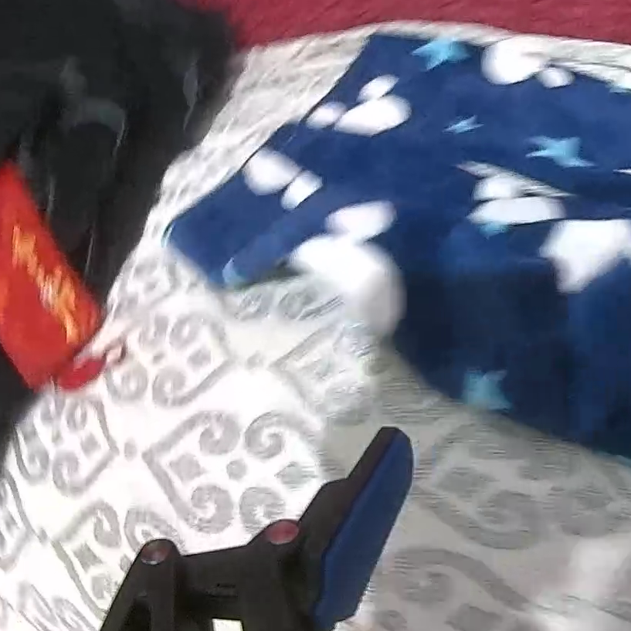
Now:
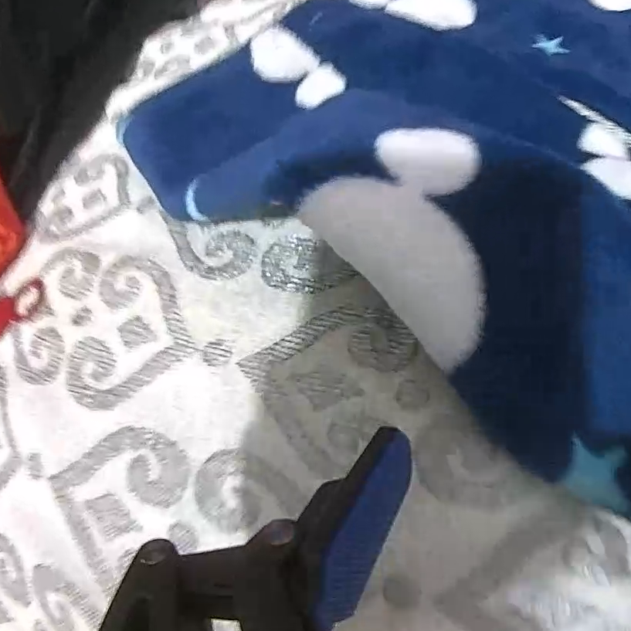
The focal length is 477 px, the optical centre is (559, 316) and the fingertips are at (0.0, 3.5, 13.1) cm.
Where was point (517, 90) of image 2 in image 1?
[434, 166]
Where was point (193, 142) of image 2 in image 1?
[219, 240]
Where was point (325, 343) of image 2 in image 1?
[323, 345]
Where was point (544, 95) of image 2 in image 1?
[451, 166]
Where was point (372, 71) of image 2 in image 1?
[334, 172]
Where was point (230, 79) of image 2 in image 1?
[233, 197]
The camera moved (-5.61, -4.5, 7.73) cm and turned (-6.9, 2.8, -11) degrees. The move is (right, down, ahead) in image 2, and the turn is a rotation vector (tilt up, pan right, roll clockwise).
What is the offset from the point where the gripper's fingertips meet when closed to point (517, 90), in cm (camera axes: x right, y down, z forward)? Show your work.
Same point in image 1: (434, 166)
Lens distortion: too large to triangulate
Estimated depth ≈ 21.4 cm
Right of the camera ≈ -2.1 cm
Down from the camera ≈ -11.0 cm
From the fingertips = (right, down, depth) - fingertips = (-2.1, -11.0, 21.4) - (0.0, 3.5, 13.1) = (-2.1, -14.5, 8.3) cm
Would the fingertips close on that exact spot? no
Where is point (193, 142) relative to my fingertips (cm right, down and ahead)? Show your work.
Same point in image 1: (219, 240)
Lens distortion: too large to triangulate
Estimated depth ≈ 14.6 cm
Right of the camera ≈ -15.4 cm
Down from the camera ≈ -7.3 cm
From the fingertips = (right, down, depth) - fingertips = (-15.4, -7.3, 14.6) - (0.0, 3.5, 13.1) = (-15.4, -10.8, 1.5) cm
Would the fingertips close on that exact spot? no
